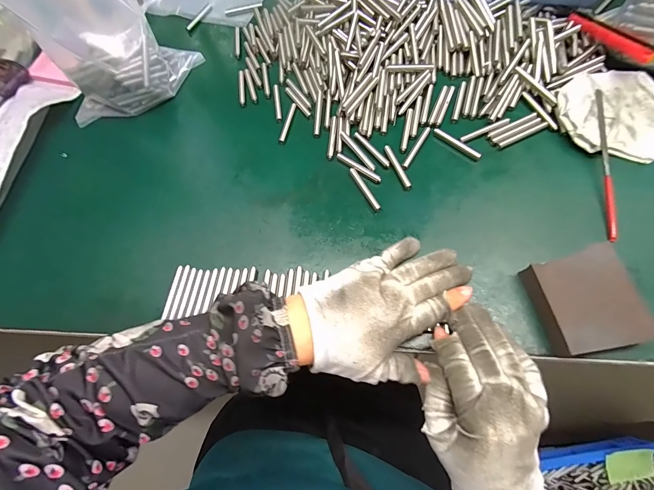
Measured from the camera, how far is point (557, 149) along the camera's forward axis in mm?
344

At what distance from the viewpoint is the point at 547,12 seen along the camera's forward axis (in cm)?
40.5

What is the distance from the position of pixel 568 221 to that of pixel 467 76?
0.681 ft

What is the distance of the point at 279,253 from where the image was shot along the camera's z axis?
0.334m

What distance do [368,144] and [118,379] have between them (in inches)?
12.36

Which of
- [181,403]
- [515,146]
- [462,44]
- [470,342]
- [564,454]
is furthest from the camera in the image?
[564,454]

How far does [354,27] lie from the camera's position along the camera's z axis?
1.341ft

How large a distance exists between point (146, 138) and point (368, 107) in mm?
315

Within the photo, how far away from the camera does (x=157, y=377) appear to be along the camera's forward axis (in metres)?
0.209

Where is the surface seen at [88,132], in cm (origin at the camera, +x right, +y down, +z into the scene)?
(-33.2, -15.6, 45.4)

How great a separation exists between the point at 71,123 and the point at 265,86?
0.279 m

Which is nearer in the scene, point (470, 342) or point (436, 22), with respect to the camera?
point (470, 342)

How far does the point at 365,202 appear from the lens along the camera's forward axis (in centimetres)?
34.7

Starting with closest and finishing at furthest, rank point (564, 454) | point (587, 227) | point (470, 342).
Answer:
point (470, 342) → point (587, 227) → point (564, 454)

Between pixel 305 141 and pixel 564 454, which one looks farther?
pixel 564 454

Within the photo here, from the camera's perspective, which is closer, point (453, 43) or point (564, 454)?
point (453, 43)

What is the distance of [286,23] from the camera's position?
18.02 inches

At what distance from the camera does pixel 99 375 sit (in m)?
0.204

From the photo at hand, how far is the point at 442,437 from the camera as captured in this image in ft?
0.778

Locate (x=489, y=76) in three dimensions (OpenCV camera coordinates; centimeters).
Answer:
(19.2, -20.0, 38.6)

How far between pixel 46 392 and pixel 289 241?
213 mm

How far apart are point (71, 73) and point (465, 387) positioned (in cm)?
55.8

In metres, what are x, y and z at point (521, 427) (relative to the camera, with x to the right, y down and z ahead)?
(0.131, 0.123, 0.220)
